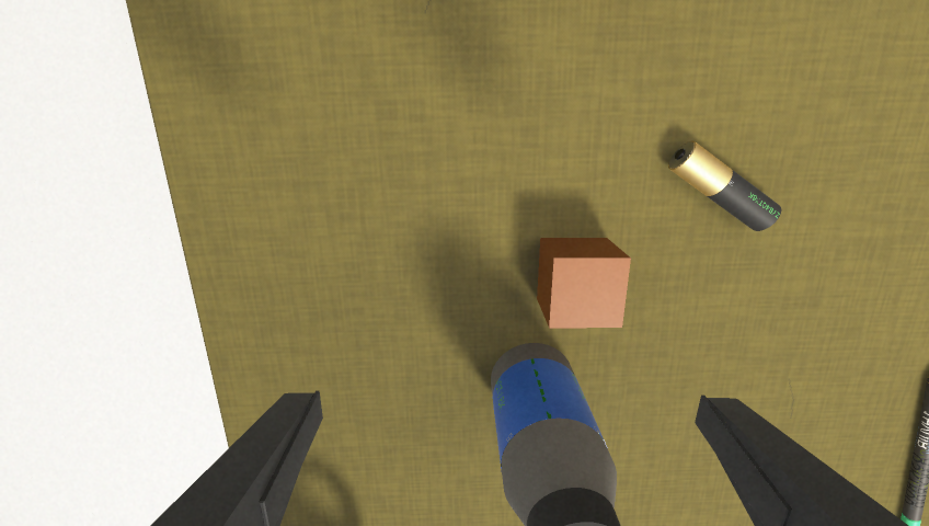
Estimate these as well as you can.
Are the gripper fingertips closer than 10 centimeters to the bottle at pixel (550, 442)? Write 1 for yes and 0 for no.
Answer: 1
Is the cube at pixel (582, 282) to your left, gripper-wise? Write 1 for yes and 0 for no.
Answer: 0
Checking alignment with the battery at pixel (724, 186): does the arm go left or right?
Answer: right
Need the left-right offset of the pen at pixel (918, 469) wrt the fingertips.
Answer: 23.7 centimeters to the right
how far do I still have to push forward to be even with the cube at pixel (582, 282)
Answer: roughly 8.0 centimeters
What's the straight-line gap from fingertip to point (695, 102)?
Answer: roughly 15.8 centimeters
